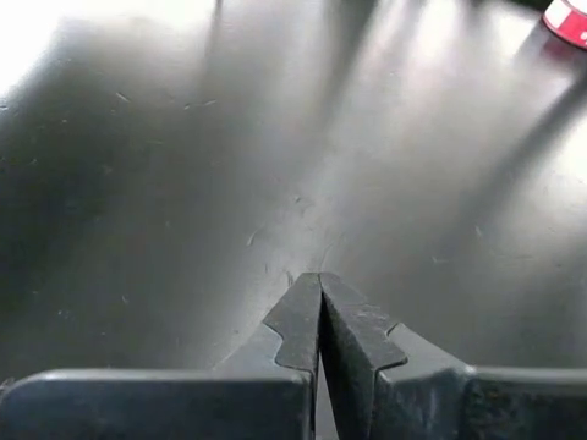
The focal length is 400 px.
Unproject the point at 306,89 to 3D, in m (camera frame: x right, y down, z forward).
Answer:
(0.010, -0.099, 0.303)

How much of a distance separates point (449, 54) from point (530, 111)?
0.093 m

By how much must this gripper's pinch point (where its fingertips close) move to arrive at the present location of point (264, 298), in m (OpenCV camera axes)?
(-0.022, 0.019, 0.087)

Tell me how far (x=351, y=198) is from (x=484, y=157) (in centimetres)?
12.9

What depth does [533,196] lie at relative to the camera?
0.293 metres

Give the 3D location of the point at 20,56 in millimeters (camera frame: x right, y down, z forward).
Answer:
(-179, -107, 254)

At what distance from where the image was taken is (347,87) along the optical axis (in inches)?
12.47

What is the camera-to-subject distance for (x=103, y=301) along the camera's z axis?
17.8 centimetres

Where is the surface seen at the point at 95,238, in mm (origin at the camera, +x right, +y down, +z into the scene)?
(-98, 9, 194)

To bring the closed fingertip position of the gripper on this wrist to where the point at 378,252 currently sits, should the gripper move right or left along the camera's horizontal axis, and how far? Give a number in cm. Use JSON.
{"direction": "right", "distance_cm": 4.1}

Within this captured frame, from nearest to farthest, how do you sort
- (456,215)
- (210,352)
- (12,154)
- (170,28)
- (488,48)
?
(210,352) → (12,154) → (456,215) → (170,28) → (488,48)

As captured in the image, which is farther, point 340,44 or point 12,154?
point 340,44

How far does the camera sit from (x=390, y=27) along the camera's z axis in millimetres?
393

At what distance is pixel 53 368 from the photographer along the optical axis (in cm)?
15.8

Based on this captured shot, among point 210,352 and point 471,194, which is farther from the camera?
point 471,194

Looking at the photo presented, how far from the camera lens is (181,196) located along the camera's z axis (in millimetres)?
221

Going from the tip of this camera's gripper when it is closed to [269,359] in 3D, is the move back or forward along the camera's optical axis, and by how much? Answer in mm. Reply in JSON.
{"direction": "back", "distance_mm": 49}

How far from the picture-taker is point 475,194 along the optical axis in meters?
0.279

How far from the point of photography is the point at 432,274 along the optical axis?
230 mm

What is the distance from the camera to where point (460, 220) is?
260mm

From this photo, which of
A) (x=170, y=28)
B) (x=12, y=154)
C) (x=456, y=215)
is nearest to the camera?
(x=12, y=154)

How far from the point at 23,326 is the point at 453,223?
0.241m

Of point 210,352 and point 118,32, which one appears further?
point 118,32

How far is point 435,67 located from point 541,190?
0.147m

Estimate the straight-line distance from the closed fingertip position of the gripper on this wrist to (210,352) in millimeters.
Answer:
89

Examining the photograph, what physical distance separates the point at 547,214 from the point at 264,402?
312mm

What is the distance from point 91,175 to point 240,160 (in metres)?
0.085
